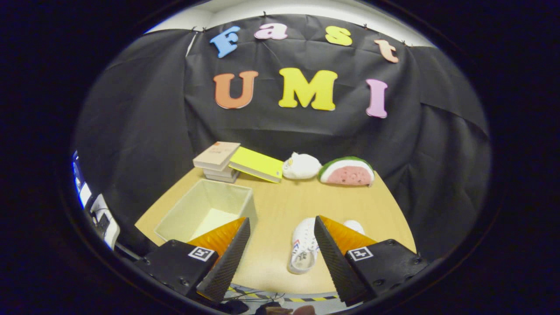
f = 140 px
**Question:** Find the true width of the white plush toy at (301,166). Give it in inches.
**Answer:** 7.3 in or so.

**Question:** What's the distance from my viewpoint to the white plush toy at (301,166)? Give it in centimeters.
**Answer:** I'd estimate 66.0 cm.

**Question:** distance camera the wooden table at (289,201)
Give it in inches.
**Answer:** 22.0 in.

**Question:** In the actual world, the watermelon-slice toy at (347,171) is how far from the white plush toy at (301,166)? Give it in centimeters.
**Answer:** 22.5 cm

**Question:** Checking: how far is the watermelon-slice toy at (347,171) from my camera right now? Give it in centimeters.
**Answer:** The camera is 62.0 cm from the watermelon-slice toy at (347,171).

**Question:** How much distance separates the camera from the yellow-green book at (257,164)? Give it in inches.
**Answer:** Looks like 26.5 in.

